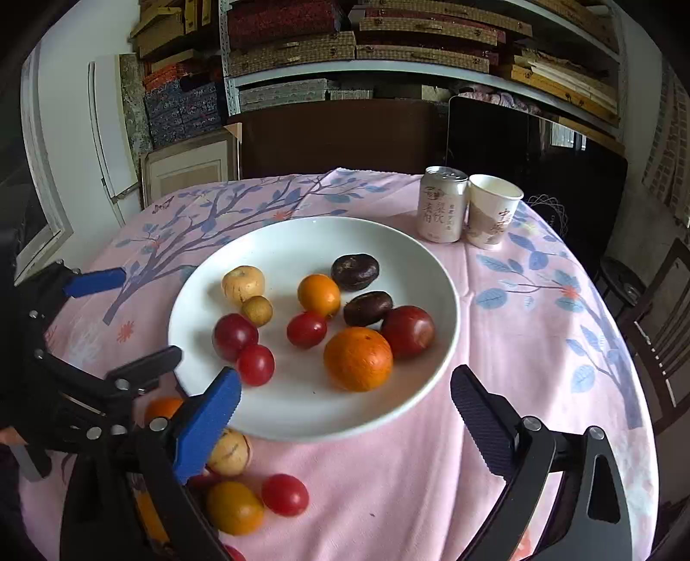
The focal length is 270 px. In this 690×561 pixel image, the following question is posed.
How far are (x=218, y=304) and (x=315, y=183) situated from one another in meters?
0.319

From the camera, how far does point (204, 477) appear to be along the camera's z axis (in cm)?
12.3

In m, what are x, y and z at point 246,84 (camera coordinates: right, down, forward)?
(-0.437, -0.909, 0.822)

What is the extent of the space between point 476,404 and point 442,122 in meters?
1.093

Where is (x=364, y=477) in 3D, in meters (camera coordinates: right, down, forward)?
(0.012, 0.121, 0.145)

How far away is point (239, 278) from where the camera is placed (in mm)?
231

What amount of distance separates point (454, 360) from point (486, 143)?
3.126ft

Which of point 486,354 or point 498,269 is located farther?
point 498,269

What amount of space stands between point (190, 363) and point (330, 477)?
0.445 ft

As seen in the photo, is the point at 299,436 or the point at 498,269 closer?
the point at 299,436

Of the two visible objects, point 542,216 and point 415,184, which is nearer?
point 415,184

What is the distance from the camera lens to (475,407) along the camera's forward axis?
0.085m

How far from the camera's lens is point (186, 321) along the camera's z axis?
21.0cm

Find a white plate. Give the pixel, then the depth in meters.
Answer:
(280, 241), 0.307 meters

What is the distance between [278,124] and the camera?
36.67 inches

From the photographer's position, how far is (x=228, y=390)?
9.3 centimetres

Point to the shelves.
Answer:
[388,65]

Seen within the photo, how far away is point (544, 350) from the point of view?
0.192 m

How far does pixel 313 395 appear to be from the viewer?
0.183m
